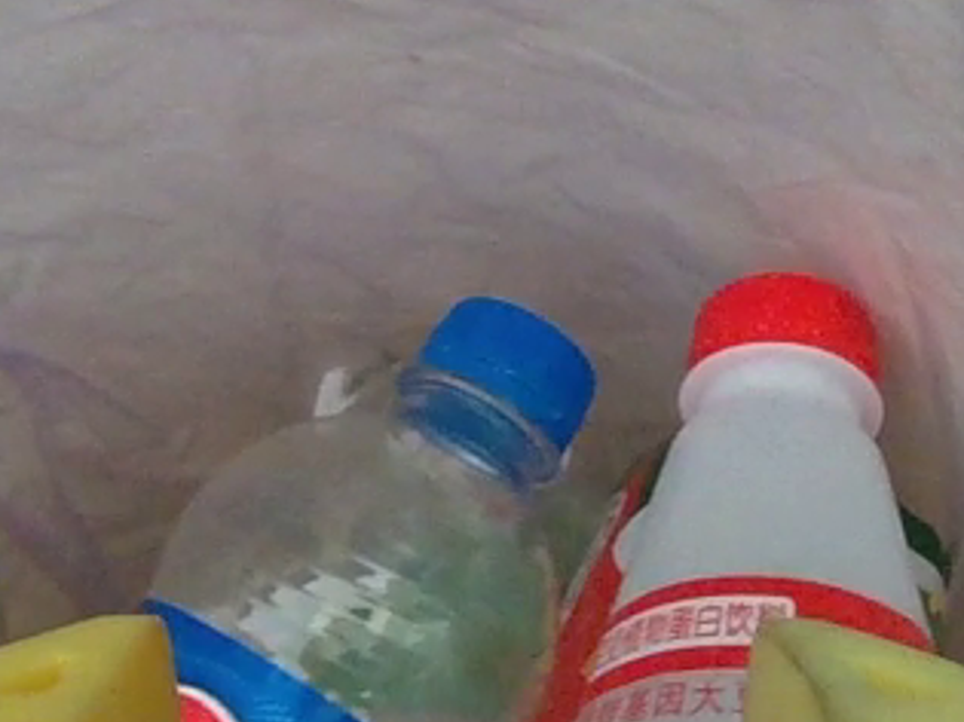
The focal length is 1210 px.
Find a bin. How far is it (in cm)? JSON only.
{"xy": [65, 65], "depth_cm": 19.1}
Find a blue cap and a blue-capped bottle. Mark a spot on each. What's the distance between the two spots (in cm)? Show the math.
Blue cap: at (506, 353), depth ≈ 19.6 cm
Blue-capped bottle: at (350, 591), depth ≈ 16.5 cm
Gap across the image ≈ 3.8 cm
Depth gap = 19.6 − 16.5 = 3.1 cm
Total distance = √(gap across the image² + depth gap²) = √(3.8² + 3.1²) = 4.9 cm
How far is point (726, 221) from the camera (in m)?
0.202
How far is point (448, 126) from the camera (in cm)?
21.4
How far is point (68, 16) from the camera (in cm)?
18.4
